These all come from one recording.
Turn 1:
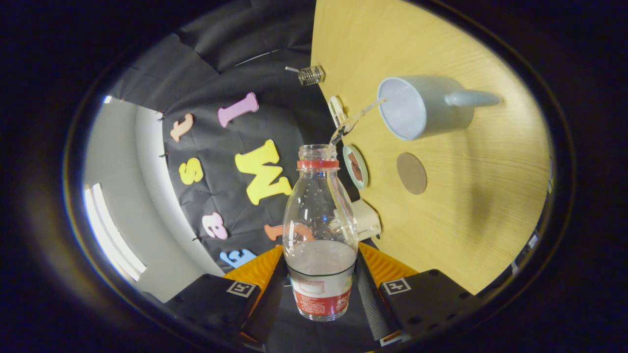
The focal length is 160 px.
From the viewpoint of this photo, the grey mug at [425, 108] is 8.0 cm away.
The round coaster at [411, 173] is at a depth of 26.5 cm.
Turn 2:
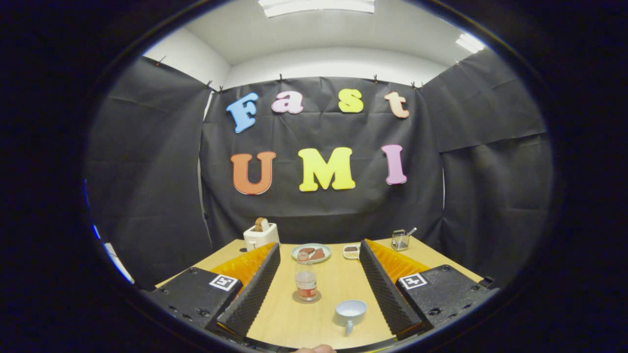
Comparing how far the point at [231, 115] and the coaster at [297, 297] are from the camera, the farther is the point at [231, 115].
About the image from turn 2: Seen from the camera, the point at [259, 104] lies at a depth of 102.8 cm.
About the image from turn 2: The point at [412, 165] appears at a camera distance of 100.2 cm.
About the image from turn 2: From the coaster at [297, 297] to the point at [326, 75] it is 165.2 cm.
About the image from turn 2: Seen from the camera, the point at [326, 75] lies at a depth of 109.3 cm.
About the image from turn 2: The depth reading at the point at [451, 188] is 88.1 cm.
